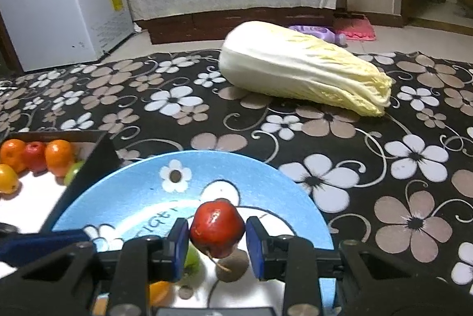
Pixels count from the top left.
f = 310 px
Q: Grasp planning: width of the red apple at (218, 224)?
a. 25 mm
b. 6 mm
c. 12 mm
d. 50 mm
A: a. 25 mm
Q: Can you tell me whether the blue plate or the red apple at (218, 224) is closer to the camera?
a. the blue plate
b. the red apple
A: b. the red apple
